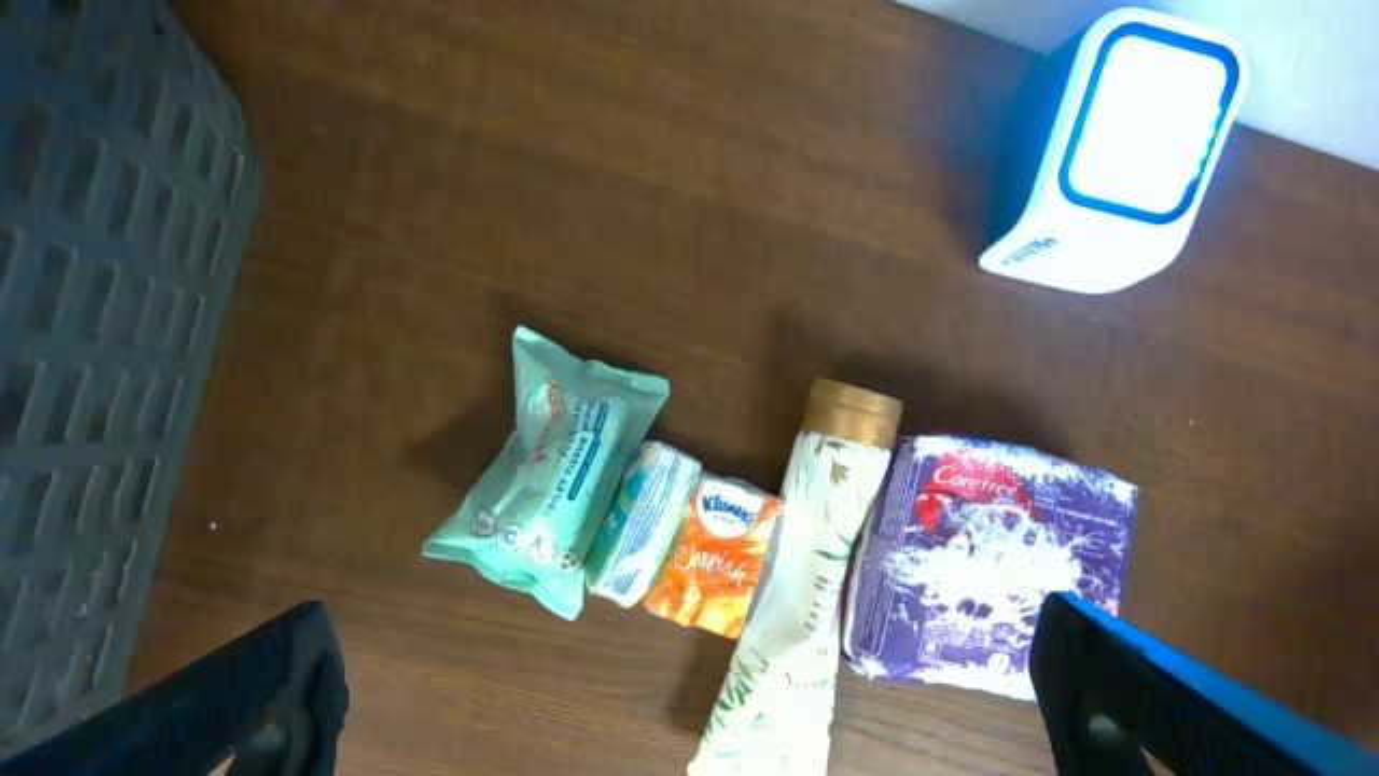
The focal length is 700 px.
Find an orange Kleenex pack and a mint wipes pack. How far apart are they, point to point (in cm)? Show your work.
Orange Kleenex pack: at (712, 572), depth ≈ 34.7 cm
Mint wipes pack: at (520, 531), depth ≈ 32.0 cm
Offset across the image ≈ 9.2 cm
Depth offset = 34.7 − 32.0 = 2.7 cm
Total distance = √(offset across the image² + depth offset²) = √(9.2² + 2.7²) = 9.6 cm
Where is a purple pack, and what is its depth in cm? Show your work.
Location: (998, 529)
Edges: (859, 547), (1121, 592)
Apparent span = √((1121 − 859)² + (592 − 547)²) = 266 px
Physical span ≈ 13.2 cm
Depth = focal length × physical span / apparent span = 700 × 13.2 / 266 = 34.7 cm
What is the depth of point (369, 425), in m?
0.356
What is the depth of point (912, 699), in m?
0.387
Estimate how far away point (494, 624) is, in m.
0.359
